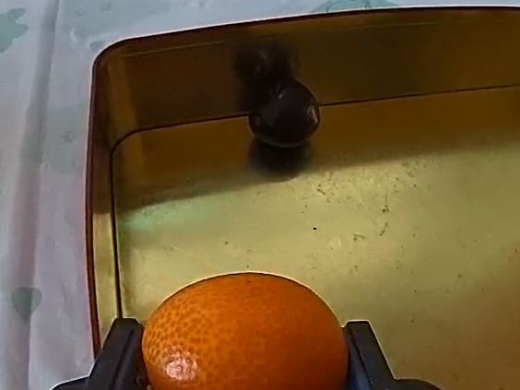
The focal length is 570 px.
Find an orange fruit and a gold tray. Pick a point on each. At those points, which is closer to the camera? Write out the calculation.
Orange fruit: pixel (243, 354), depth: about 9.6 cm
Gold tray: pixel (504, 180), depth: about 22.0 cm
Comparison: 9.6 < 22.0
Closer: orange fruit
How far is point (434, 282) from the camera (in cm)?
19.1
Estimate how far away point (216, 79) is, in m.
0.218
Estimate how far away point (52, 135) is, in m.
0.237
